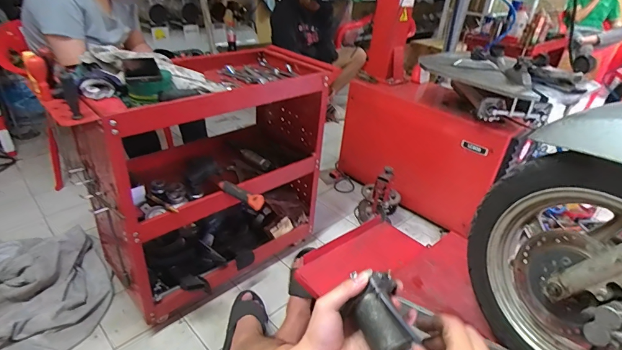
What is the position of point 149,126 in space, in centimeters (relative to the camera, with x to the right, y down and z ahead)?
(-36.1, -10.7, 81.1)

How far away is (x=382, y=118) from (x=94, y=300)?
1411 mm

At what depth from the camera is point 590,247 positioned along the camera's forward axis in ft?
2.01

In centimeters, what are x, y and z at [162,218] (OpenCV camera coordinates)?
(-38.7, 11.2, 94.6)

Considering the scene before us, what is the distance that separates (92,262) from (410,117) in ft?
4.78

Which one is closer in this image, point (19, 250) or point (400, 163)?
point (19, 250)

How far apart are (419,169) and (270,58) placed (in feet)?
3.03

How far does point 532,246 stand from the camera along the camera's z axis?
66.9 centimetres

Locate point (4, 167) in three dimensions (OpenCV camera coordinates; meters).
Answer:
(-1.513, -0.038, 1.793)

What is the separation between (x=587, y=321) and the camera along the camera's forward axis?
1.810 ft

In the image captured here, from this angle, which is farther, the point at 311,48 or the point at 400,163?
the point at 311,48

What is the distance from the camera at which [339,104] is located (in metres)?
2.78

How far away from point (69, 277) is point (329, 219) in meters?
0.98

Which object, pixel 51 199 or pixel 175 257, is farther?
pixel 51 199

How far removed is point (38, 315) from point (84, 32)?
1034 mm

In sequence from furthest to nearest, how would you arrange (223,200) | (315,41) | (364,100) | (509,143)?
1. (315,41)
2. (364,100)
3. (509,143)
4. (223,200)

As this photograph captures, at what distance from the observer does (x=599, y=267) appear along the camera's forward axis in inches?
21.32

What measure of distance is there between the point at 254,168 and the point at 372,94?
812 mm

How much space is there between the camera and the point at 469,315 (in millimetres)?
836

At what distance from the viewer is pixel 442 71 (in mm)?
1381

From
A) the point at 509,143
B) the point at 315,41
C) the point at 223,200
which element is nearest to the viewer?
the point at 223,200

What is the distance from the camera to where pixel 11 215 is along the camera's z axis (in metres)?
1.43

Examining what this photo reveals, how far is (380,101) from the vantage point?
1.78m
